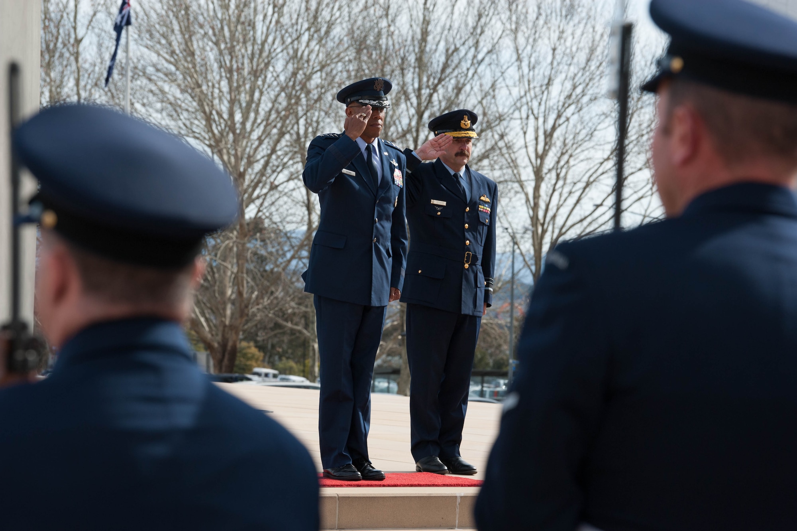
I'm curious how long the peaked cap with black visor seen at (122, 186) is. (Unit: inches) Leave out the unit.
10.6
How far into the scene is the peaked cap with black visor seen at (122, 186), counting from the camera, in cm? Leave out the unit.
156.3
